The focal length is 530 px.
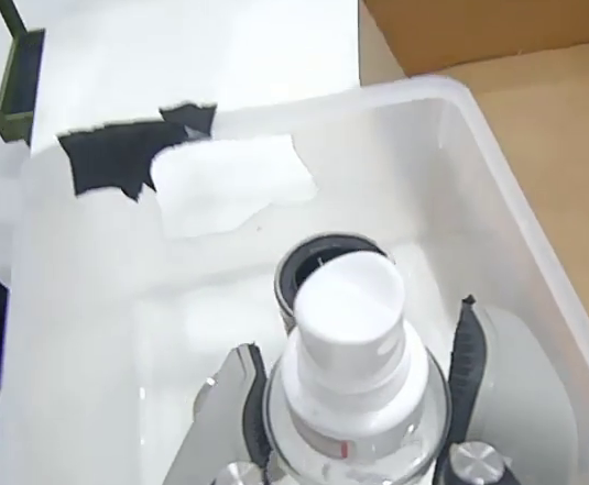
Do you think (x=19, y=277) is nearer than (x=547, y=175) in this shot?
Yes

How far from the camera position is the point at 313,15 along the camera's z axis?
0.488 meters

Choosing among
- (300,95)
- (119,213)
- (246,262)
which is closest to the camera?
(119,213)

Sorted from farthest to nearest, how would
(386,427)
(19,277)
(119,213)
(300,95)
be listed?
(300,95) → (119,213) → (19,277) → (386,427)

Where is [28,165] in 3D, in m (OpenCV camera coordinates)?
(-0.111, -0.030, 0.245)

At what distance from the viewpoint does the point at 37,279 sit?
8.95 inches

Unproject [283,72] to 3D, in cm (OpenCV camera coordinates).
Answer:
(-0.9, -12.8, 44.0)

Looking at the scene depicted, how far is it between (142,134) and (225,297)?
0.324 feet

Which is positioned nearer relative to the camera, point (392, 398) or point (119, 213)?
point (392, 398)

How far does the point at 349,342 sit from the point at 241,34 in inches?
17.46

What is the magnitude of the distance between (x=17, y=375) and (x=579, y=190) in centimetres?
31.4

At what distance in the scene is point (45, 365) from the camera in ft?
0.705

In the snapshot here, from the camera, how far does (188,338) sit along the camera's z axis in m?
0.294

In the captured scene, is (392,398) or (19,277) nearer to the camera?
(392,398)

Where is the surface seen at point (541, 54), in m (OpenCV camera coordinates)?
(0.188, -0.146, 0.413)

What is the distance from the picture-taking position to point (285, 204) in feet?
0.917

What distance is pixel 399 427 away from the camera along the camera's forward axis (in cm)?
8.9

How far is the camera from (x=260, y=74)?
17.39 inches

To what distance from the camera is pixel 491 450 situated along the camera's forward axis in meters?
0.084

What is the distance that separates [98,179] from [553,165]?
267 millimetres

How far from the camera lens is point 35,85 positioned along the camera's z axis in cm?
132.8

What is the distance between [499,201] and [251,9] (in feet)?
1.201

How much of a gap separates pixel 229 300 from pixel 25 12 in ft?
6.246
